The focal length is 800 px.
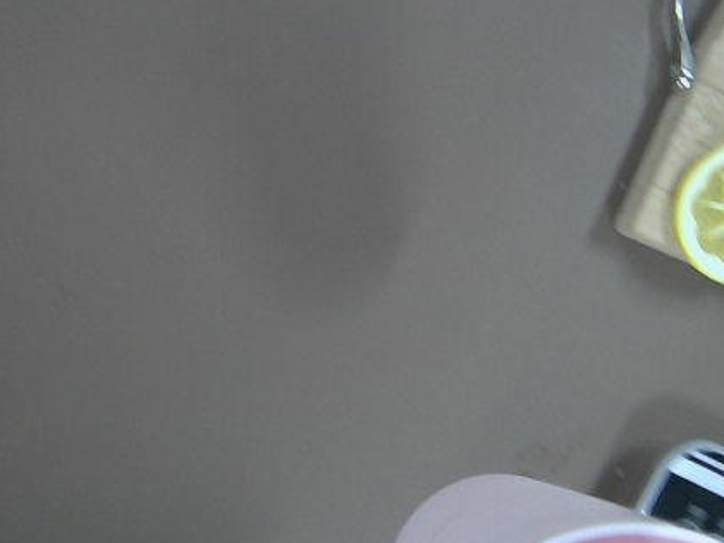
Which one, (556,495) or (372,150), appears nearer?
(556,495)

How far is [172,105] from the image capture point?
30.0 centimetres

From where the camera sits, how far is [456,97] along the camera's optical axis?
1.032ft

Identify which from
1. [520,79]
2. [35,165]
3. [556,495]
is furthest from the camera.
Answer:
[520,79]

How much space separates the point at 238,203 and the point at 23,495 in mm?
141

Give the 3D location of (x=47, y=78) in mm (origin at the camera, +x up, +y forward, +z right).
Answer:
(72, 293, -117)

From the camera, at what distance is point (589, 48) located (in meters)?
0.319

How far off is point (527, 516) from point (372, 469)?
0.469 ft

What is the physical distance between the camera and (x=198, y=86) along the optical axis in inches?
11.86

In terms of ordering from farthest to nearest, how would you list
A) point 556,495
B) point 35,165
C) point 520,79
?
point 520,79 > point 35,165 > point 556,495

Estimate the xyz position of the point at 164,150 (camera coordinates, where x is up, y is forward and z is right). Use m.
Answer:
(0.046, 0.302, -0.075)

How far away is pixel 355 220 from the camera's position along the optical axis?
0.315m

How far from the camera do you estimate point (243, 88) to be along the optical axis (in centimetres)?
30.4

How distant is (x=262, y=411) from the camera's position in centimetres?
31.8

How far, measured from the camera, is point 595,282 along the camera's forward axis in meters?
0.330

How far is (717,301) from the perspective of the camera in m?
0.337

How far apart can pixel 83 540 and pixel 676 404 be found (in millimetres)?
247

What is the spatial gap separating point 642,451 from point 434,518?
0.155 meters

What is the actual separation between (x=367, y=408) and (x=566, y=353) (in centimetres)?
8.5

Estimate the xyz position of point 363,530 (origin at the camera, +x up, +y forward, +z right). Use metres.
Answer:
(-0.105, 0.328, 0.001)

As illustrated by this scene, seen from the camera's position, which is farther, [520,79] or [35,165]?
[520,79]

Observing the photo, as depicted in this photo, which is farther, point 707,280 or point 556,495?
point 707,280

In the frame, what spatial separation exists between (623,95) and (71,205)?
8.66 inches
